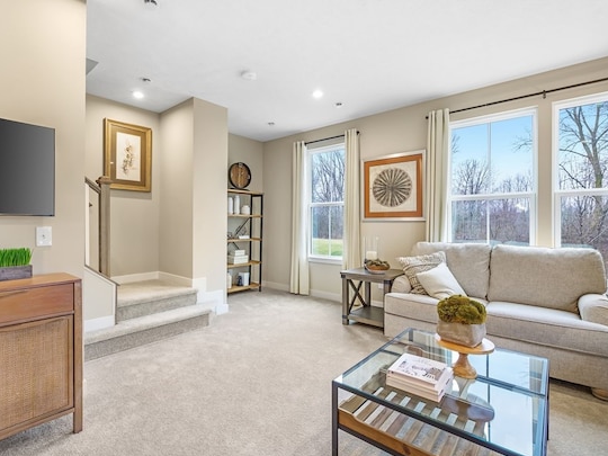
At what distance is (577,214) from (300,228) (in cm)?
341

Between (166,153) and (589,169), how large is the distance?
476 cm

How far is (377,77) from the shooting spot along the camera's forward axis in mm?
3399

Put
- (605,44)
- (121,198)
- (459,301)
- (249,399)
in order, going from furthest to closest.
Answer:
(121,198) > (605,44) > (249,399) > (459,301)

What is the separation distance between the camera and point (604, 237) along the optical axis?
10.3 ft

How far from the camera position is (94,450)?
5.23 feet

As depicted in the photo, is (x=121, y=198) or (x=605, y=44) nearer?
(x=605, y=44)

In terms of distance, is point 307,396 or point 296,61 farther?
point 296,61

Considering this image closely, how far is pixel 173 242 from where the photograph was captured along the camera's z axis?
13.5 ft

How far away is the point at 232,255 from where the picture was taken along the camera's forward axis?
16.7 ft

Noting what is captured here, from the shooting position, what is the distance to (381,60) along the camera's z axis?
3046mm

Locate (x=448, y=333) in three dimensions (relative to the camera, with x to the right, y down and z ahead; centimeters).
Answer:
(78, 57, 174)

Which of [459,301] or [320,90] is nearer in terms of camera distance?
[459,301]

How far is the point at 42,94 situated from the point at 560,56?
424 cm

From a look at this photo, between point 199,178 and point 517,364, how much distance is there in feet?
11.6

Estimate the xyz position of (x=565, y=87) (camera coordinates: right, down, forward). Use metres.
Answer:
(2.54, -1.37, 3.24)

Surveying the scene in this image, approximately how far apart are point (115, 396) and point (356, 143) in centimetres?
403

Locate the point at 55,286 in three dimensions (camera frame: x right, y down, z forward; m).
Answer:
(-1.41, 0.33, 1.69)

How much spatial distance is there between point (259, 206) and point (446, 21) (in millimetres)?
3942

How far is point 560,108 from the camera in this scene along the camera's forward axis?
3321 millimetres

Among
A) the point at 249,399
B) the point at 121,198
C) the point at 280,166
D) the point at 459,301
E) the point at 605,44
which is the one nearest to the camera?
the point at 459,301

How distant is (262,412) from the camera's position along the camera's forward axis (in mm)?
1982

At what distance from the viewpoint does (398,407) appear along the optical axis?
138cm
